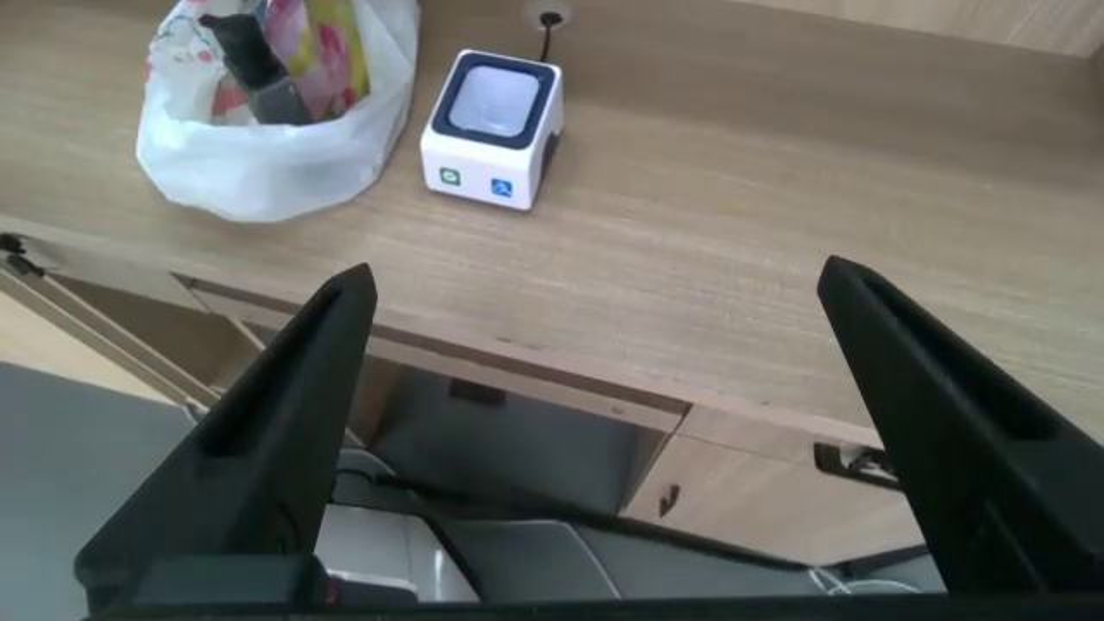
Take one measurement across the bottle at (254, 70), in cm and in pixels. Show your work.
True span ≈ 3.3 cm
Edge pixels: (238, 81), (276, 58)
Apparent span = sqrt((276 - 238)^2 + (81 - 58)^2) = 44 px
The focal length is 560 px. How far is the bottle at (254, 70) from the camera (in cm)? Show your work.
Depth = focal length * true span / apparent span = 560 * 3.3 / 44 = 42.0 cm
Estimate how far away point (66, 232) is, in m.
0.46
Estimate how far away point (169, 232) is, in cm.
45.7
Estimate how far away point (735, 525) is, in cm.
79.0
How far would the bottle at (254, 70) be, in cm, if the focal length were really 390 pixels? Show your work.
Depth = focal length * true span / apparent span = 390 * 3.3 / 44 = 29.2 cm
